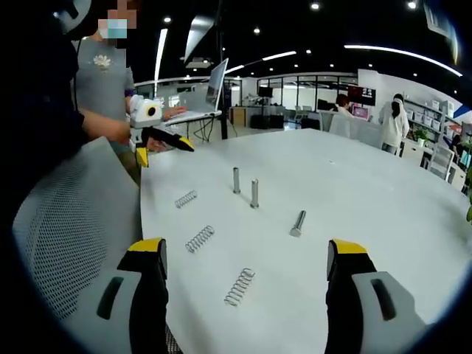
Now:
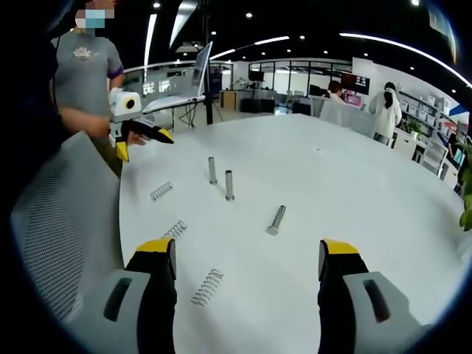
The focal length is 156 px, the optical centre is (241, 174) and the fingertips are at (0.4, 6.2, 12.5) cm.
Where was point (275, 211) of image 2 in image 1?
[297, 215]
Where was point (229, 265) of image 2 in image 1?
[260, 264]
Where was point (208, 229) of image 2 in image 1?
[236, 233]
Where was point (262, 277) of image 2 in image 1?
[291, 274]
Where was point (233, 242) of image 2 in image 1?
[261, 244]
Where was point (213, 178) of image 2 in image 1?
[237, 187]
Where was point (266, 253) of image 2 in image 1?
[292, 253]
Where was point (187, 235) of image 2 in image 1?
[215, 239]
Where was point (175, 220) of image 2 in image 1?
[203, 225]
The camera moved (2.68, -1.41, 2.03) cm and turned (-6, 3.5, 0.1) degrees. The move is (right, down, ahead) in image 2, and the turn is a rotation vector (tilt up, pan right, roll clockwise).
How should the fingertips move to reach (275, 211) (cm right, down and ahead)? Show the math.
In image 1: (297, 215)
Lens distortion: too large to triangulate
Depth by eye ~ 25.2 cm
Right of the camera ~ 5.7 cm
Down from the camera ~ 6.2 cm
Offset = (right, down, depth) - fingertips = (5.7, 6.2, 25.2) - (0.4, 6.2, 12.5) = (5.3, 0.0, 12.7) cm
Would closing now pinch that exact spot? no
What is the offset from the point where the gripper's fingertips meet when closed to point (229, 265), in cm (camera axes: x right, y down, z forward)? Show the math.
In image 1: (260, 264)
Lens distortion: large, but it mostly cancels out here
With the camera's turn undone = (260, 264) rotated by (6, -3.5, -0.1) degrees = (250, 243)
Shift in y = 243 - 265 = -22 px
Pixels from centre = 243 - 174 = 69 px
Depth = (focal length * move down - pixels from centre * move ahead) / shift = (156 * (-1.41) - 69 * 2.03) / (-22) = (-219.96 - 140.07) / (-22) = -360.03 / (-22) = 16.4 cm
Right of the camera ~ -1.5 cm
Down from the camera ~ 10.9 cm
Offset = (right, down, depth) - fingertips = (-1.5, 10.9, 16.4) - (0.4, 6.2, 12.5) = (-1.9, 4.7, 3.9) cm
Would closing now pinch that exact spot? no
